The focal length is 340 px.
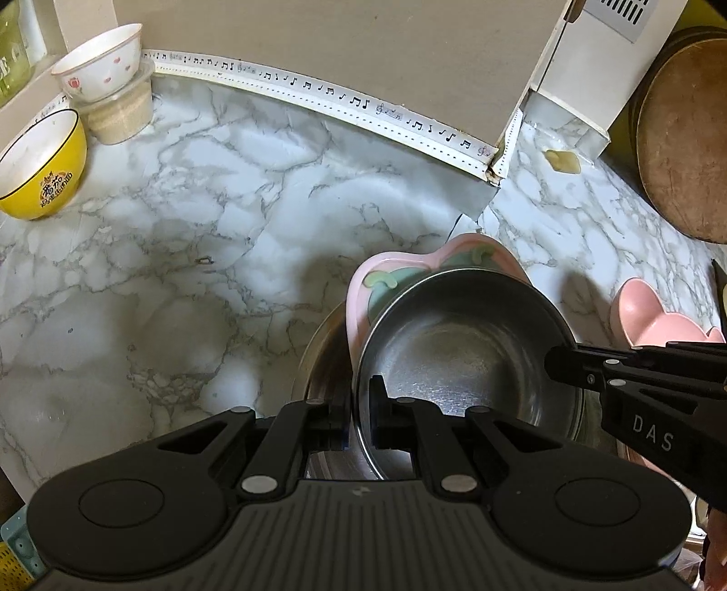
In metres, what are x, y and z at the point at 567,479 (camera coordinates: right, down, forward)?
(0.043, 0.037, 0.054)

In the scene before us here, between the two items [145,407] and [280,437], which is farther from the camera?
[145,407]

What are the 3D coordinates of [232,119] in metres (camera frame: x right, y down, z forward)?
(-0.139, -0.200, 0.317)

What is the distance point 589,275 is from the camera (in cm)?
29.9

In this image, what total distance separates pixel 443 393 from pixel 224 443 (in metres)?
0.125

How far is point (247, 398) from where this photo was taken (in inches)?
8.42

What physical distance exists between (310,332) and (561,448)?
7.54 inches

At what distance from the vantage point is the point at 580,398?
0.489ft

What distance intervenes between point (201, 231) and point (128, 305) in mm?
88

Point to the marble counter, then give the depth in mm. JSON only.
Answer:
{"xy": [205, 227], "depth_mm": 263}

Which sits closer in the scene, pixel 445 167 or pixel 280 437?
pixel 280 437

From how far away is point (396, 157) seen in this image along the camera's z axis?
0.278m

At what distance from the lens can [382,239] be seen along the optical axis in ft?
0.915

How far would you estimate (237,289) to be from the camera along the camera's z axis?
0.244m

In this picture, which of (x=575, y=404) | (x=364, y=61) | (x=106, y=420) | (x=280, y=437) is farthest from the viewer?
(x=364, y=61)

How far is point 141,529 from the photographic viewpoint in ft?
0.131

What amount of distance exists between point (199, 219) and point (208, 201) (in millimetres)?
21

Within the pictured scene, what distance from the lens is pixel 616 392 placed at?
102mm
